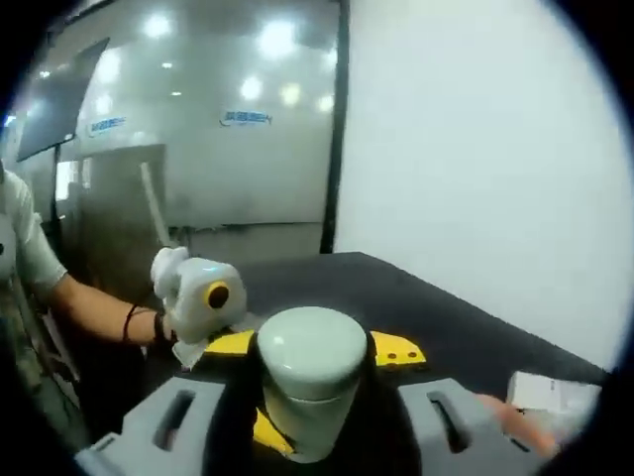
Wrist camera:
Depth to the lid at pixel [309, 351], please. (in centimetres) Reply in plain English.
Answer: Around 8.4 centimetres.
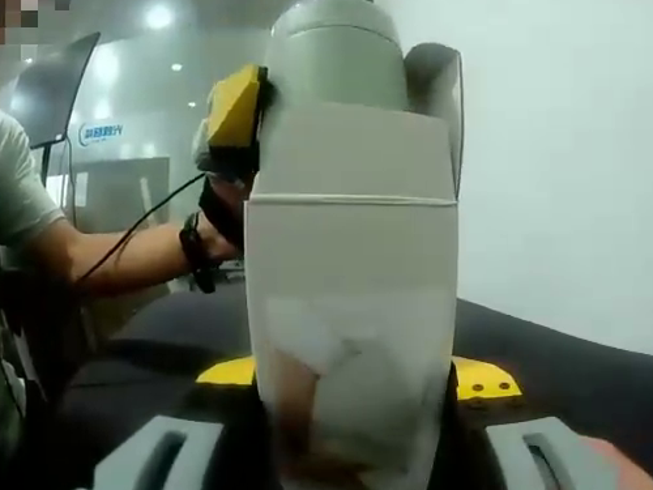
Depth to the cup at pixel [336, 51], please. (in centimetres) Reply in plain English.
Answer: Around 7.9 centimetres.
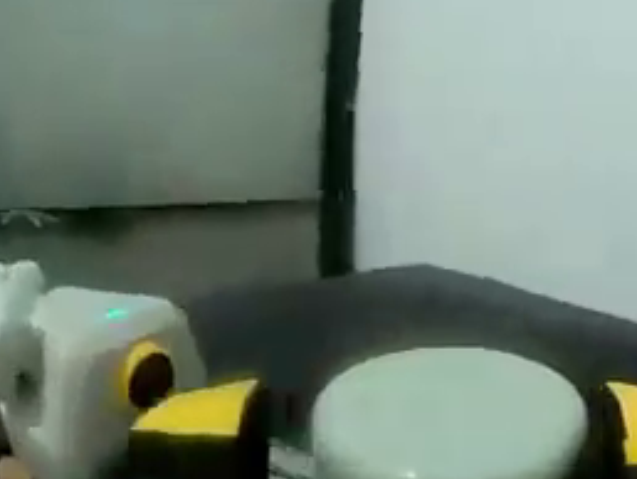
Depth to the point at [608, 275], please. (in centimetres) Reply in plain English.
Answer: Around 58.3 centimetres.
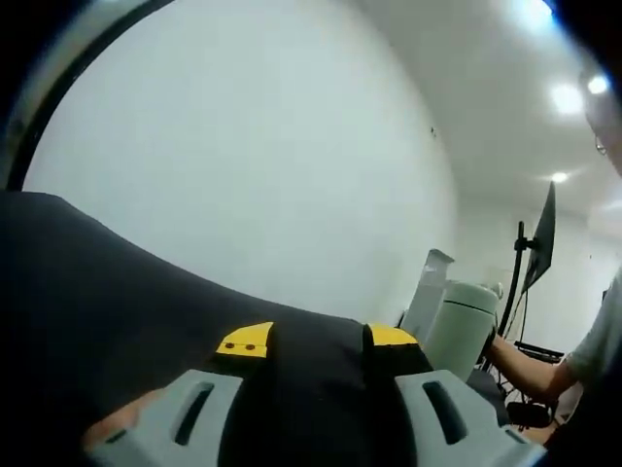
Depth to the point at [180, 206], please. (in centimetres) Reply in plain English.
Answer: Around 40.2 centimetres.
